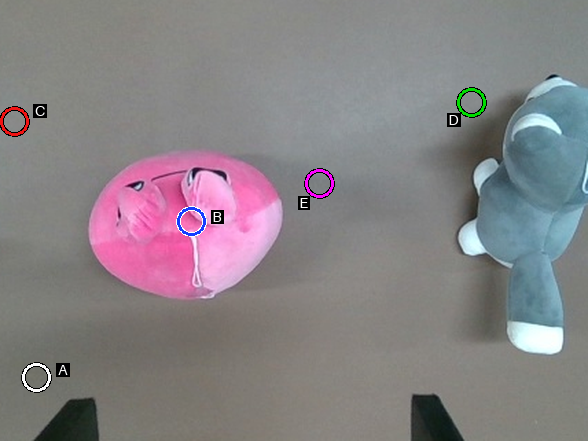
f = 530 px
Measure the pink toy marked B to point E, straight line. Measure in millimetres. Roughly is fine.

203 mm

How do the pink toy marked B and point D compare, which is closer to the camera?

the pink toy marked B

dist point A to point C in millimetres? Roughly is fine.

298 mm

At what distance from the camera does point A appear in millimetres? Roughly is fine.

623 mm

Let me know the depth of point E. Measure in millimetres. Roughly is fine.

613 mm

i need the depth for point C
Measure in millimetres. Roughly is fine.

592 mm

